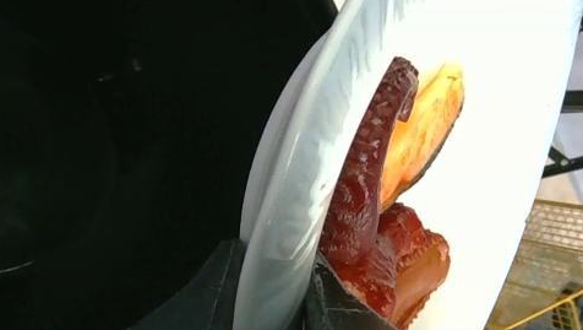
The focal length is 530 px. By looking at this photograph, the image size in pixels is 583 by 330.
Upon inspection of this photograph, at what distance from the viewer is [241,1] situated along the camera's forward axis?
0.232 metres

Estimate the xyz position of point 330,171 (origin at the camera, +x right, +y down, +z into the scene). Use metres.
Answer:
(0.007, 0.001, 0.105)

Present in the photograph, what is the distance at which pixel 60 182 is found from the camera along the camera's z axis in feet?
1.302

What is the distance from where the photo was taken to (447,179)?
0.216 m

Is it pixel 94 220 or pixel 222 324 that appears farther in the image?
pixel 94 220

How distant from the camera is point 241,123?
0.270 meters

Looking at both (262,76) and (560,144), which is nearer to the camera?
(262,76)

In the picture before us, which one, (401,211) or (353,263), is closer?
(353,263)

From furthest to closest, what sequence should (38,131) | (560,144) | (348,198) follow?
(560,144)
(38,131)
(348,198)

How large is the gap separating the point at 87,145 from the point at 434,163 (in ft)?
0.944

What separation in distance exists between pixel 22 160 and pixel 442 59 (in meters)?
0.324

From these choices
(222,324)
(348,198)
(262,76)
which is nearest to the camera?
(222,324)

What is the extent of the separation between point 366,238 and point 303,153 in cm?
6.1

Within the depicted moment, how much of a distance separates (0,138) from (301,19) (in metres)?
0.270

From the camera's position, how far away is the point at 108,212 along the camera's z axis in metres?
0.392

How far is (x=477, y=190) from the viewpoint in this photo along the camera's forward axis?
0.740 ft

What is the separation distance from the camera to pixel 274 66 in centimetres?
24.0

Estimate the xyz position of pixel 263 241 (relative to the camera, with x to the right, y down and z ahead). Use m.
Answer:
(-0.005, 0.014, 0.099)

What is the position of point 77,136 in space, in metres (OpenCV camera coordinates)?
(-0.164, -0.022, 0.399)

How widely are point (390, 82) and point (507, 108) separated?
87mm

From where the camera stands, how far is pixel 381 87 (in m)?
0.147

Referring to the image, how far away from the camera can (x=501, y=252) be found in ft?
0.774

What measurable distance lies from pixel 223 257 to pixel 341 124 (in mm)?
47
